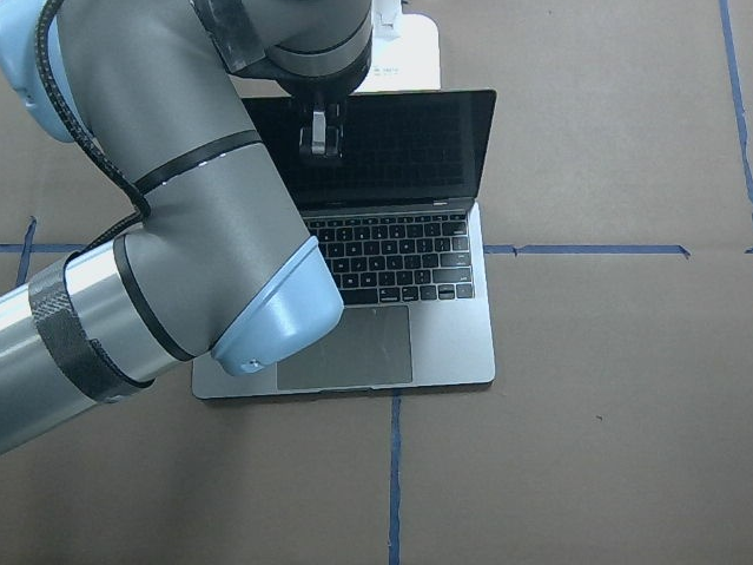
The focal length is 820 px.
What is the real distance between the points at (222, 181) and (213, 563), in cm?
48.6
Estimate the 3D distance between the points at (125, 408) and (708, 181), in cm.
68.0
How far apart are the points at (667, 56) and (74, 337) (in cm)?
82.5
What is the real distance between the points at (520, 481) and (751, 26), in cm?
64.3
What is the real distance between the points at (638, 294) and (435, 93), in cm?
31.7
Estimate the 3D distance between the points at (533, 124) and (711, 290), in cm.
27.7
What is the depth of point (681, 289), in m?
0.888
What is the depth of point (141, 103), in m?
0.392
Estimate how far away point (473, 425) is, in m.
0.826
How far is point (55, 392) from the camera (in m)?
0.419
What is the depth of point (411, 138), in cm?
93.0
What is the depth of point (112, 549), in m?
0.786
